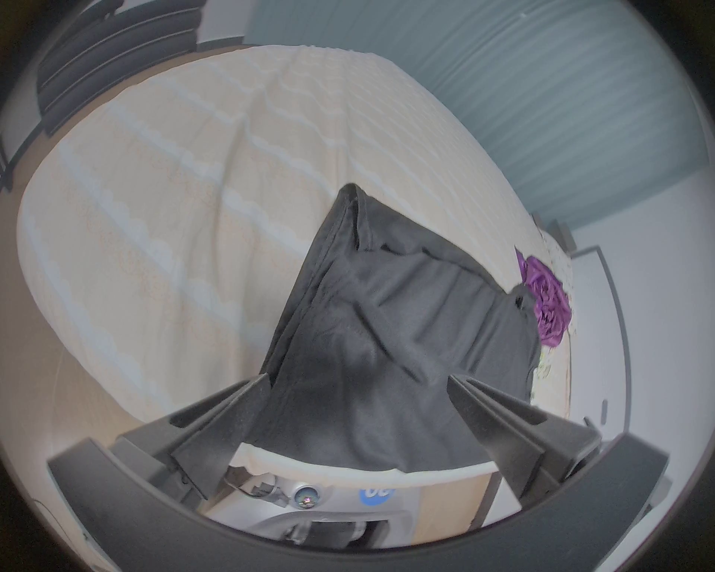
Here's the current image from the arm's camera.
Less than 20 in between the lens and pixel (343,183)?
Yes
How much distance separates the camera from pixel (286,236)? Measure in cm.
Roughly 15.3 cm from the viewpoint.
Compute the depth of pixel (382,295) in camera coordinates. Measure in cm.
I'd estimate 17.5 cm.
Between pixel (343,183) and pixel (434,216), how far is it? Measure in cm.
Approximately 15.9 cm.
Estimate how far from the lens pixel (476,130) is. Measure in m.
1.009 m or so.
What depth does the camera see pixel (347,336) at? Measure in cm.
About 14.5 cm from the camera.
